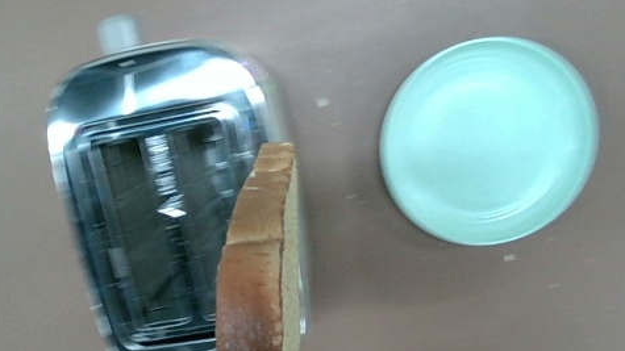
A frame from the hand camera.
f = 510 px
- Would the toaster mostly fit inside a crop of the image's right half?
= no
- Is the left half of the image free of the toaster?
= no
